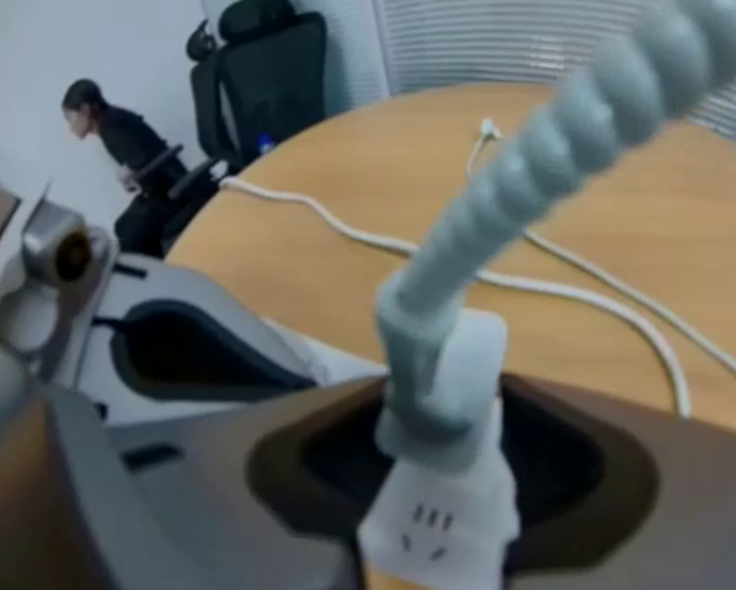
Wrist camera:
Need the closer of the spot at <219, 333> and the spot at <328, 322> to the camera. Answer in a sentence.

Of the spot at <219, 333> and the spot at <328, 322>, the camera is closer to the spot at <219, 333>.

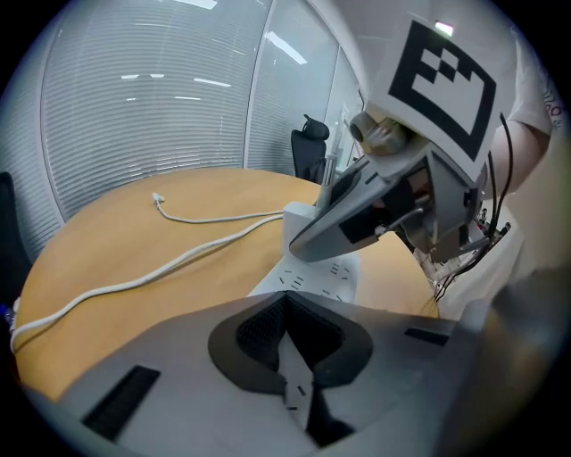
Need the closer of the spot at <386, 228> and the power strip at <321, 278> to the camera. Answer in a sentence.

Of the spot at <386, 228> and the power strip at <321, 278>, the camera is closer to the spot at <386, 228>.

